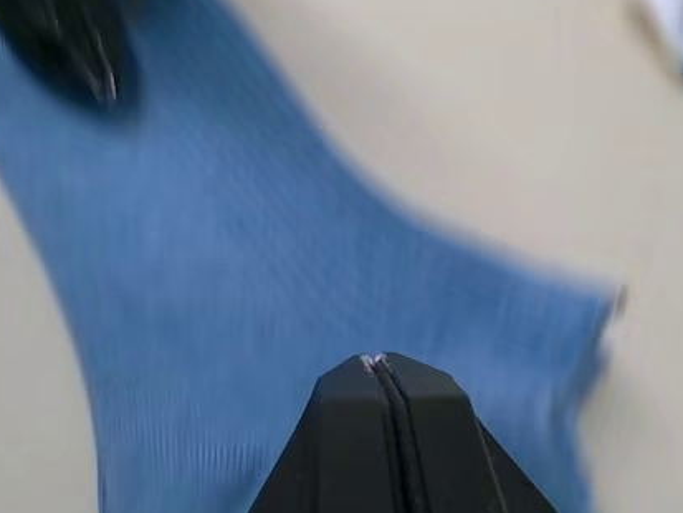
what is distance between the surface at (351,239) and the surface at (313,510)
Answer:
3.8 inches
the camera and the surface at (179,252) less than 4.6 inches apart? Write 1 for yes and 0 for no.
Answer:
0
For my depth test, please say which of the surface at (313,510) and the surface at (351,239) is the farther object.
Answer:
The surface at (351,239)
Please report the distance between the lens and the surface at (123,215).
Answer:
6.3 inches
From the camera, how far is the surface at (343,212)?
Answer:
6.2 inches
